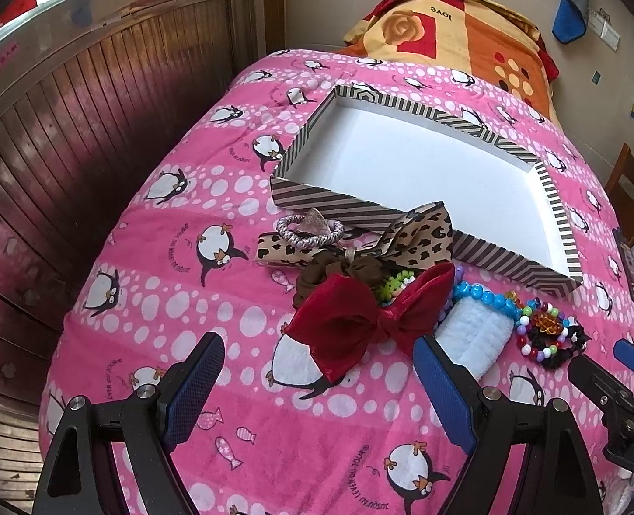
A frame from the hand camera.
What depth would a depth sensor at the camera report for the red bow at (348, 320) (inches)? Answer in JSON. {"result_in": 5.8}
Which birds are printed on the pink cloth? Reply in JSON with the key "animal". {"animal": "penguin"}
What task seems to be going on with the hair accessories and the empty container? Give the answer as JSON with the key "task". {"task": "putting the hair accessories into the box"}
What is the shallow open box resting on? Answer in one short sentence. The box is resting on a pink cloth.
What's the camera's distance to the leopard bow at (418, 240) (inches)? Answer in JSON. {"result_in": 7.1}
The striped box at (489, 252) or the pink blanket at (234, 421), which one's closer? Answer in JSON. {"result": "pink blanket"}
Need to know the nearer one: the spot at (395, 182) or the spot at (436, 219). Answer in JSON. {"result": "spot at (436, 219)"}
